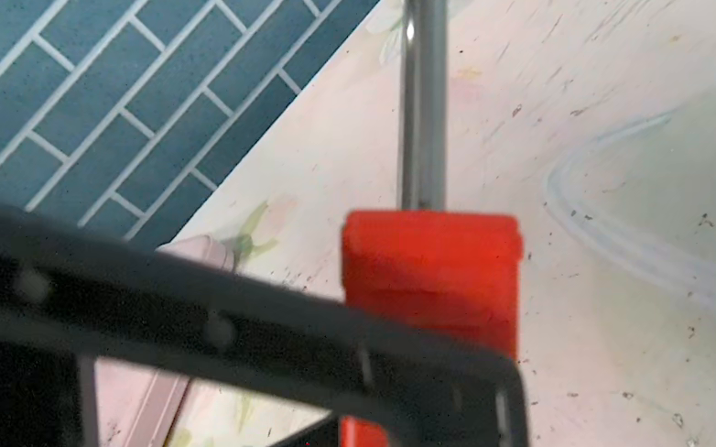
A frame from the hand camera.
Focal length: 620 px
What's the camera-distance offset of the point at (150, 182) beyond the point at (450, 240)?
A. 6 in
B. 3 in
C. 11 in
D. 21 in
D. 21 in
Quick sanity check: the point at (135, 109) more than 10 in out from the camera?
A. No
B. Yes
B. Yes
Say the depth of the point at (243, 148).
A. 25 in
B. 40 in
A. 25 in
